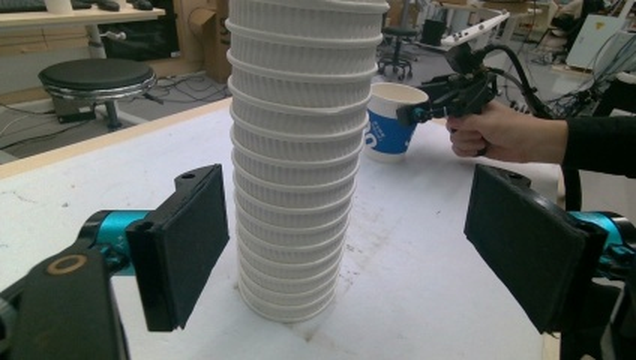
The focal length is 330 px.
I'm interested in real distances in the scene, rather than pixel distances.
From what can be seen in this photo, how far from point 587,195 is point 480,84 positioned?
182.0cm

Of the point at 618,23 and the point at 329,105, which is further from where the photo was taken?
the point at 618,23

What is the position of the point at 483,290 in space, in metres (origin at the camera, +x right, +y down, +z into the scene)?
(0.143, 0.095, 0.279)

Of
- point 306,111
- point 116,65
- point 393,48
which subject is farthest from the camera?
point 393,48

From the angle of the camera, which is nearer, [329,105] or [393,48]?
[329,105]

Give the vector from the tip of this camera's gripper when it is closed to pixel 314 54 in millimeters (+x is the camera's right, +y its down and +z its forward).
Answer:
(-11, -60, 24)

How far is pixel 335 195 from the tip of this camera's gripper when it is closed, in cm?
7.2

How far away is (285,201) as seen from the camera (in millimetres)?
179

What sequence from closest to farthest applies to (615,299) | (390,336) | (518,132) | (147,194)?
1. (615,299)
2. (390,336)
3. (147,194)
4. (518,132)

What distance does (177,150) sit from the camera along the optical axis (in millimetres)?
433

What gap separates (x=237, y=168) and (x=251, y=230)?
0.132ft

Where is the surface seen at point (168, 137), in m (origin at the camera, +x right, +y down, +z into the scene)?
(-0.213, -0.061, 0.463)

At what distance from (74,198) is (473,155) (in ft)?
1.587

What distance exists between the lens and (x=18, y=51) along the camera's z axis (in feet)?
4.903

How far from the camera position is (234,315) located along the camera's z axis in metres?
0.239

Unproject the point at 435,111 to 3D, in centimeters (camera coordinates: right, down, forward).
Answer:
(13.9, -8.1, 38.6)

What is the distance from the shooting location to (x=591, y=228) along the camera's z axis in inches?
2.58

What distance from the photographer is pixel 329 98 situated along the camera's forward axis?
0.150m

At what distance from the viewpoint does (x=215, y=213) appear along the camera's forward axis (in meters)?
0.092

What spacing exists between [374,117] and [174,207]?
37.7 cm

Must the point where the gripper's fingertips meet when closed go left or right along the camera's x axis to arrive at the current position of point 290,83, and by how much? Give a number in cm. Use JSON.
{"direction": "left", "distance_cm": 2.2}

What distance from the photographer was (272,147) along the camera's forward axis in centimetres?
16.3

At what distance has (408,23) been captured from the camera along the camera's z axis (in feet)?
13.615

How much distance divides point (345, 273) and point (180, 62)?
2.891m

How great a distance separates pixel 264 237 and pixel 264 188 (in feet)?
0.118

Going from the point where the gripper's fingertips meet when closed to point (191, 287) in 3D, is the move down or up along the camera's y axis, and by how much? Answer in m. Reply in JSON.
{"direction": "down", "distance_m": 0.018}

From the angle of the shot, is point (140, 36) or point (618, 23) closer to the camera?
point (140, 36)
